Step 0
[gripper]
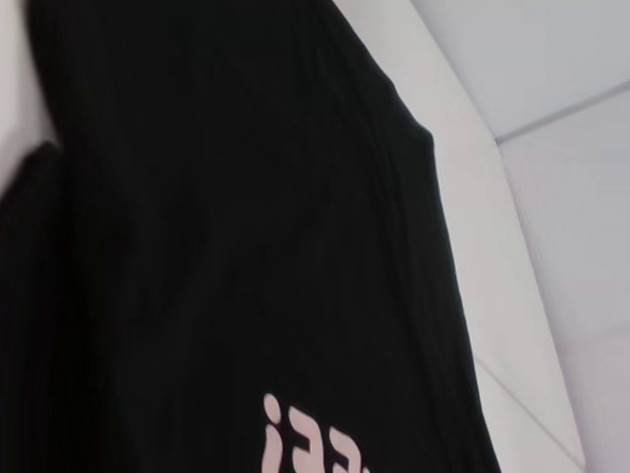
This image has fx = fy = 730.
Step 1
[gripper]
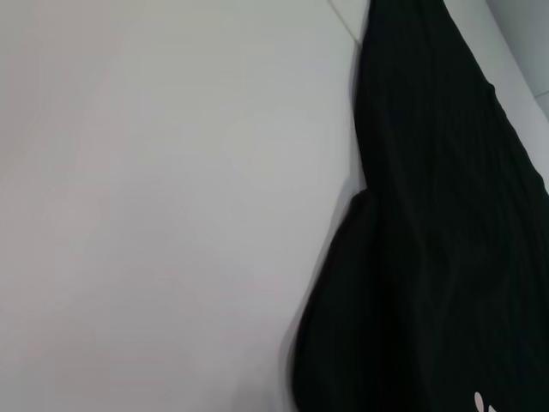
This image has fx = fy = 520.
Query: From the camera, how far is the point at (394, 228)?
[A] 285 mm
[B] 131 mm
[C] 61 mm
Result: A
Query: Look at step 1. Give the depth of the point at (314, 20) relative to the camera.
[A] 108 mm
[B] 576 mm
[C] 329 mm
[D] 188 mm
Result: C
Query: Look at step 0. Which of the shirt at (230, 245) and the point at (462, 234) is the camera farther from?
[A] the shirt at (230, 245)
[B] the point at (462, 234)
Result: B
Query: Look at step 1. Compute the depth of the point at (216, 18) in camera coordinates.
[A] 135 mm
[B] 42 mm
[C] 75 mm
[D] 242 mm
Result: D
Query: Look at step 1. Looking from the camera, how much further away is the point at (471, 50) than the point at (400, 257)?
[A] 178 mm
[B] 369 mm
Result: B
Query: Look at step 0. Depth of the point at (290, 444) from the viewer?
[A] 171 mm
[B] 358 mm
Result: B
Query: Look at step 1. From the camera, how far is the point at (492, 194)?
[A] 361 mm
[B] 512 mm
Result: B
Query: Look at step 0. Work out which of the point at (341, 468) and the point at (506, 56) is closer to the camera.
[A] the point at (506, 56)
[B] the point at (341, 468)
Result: B
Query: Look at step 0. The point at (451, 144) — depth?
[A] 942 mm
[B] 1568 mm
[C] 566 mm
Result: A
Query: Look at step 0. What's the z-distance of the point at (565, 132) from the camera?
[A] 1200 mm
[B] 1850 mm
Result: A
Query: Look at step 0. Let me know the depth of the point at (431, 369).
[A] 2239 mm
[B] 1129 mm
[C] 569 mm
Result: C
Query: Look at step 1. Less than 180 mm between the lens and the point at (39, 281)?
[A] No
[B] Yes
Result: B
